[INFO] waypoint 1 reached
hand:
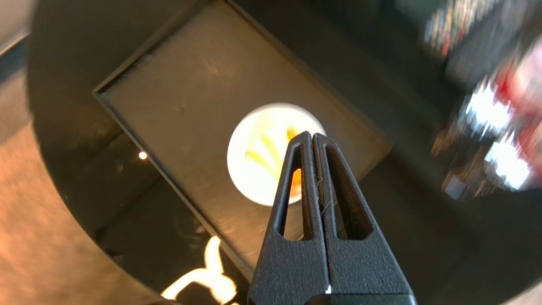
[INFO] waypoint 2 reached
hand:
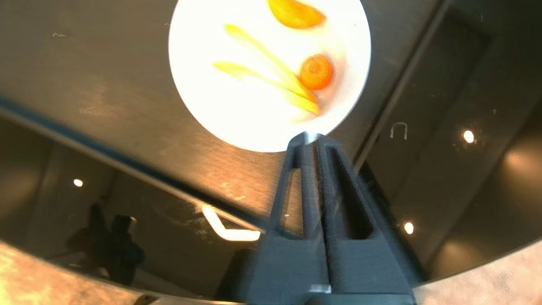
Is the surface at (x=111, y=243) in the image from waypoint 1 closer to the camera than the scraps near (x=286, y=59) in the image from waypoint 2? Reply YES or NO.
NO
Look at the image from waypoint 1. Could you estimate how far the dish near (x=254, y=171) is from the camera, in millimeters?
422
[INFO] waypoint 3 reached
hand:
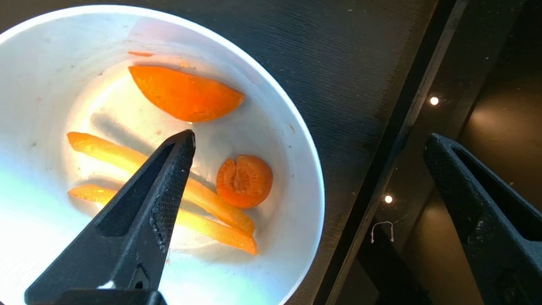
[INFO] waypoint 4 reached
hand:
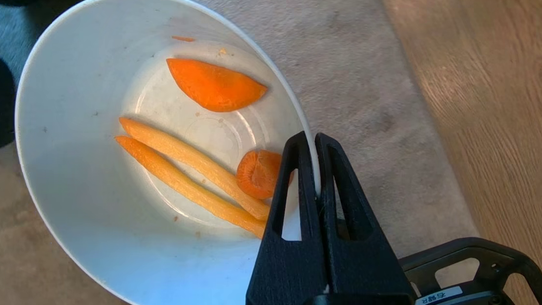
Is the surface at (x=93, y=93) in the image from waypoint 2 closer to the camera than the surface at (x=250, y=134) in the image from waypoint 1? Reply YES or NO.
YES
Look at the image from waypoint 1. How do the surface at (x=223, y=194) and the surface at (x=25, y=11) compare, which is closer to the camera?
surface at (x=223, y=194)
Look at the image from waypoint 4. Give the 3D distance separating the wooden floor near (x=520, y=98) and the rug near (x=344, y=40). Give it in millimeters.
400
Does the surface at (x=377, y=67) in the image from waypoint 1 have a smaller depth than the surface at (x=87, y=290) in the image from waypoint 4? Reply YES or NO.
YES
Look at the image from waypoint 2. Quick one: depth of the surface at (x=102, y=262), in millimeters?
291
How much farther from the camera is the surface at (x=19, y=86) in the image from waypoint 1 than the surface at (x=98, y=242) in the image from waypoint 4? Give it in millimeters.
910
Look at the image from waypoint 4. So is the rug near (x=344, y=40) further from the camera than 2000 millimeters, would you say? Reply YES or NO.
NO
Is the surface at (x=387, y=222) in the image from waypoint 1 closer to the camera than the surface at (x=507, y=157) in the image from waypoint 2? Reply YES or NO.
NO
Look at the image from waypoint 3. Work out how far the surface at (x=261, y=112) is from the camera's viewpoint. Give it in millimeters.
129
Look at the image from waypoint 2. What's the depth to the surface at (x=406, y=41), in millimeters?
216
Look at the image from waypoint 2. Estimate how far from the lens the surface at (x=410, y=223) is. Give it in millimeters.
248
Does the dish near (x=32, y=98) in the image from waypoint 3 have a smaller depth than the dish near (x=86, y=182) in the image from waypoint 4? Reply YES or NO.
YES
